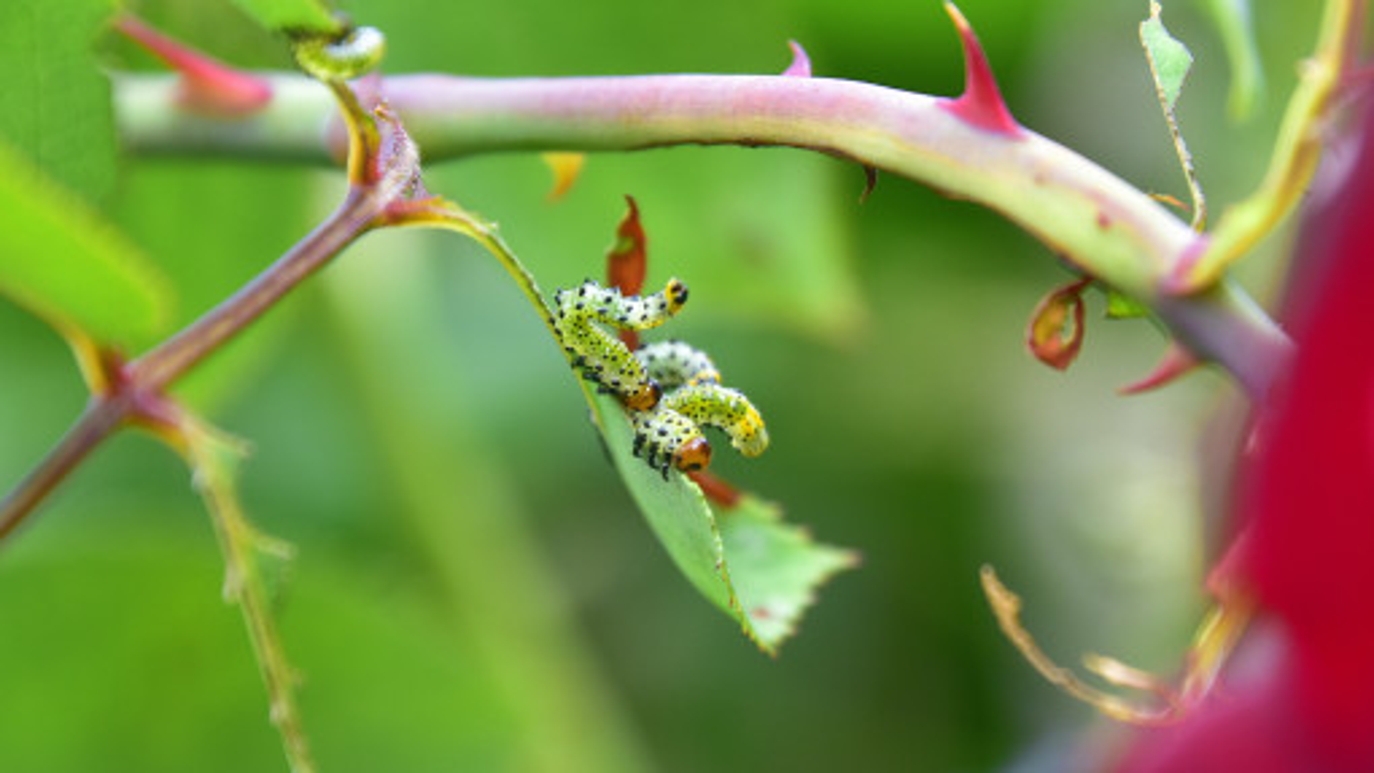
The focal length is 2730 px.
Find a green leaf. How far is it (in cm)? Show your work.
Position in the image: (726, 542)
Opposite edges: (588, 397), (804, 610)
Span in pixels = √((804 − 588)² + (610 − 397)²) = 303 px
Real span ≈ 3.1 cm
Depth = focal length × real span ÷ span in pixels = 2730 × 3.1 ÷ 303 = 27.9 cm
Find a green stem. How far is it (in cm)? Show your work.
Position in the image: (763, 117)
Opposite edges: (125, 76), (1281, 335)
Span in pixels = √((1281 − 125)² + (335 − 76)²) = 1185 px
Real span ≈ 10.4 cm
Depth = focal length × real span ÷ span in pixels = 2730 × 10.4 ÷ 1185 = 24.0 cm
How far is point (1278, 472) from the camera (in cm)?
19.0
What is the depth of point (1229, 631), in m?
0.229
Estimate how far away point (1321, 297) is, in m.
0.190
